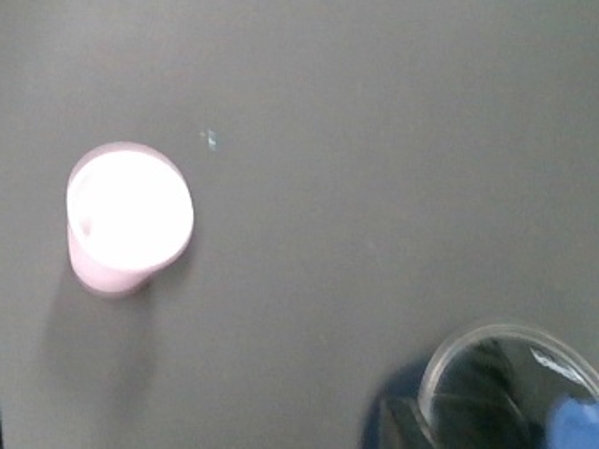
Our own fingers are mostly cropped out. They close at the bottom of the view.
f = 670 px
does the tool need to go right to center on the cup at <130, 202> Nope
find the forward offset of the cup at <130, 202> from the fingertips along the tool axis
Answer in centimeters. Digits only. 24.5
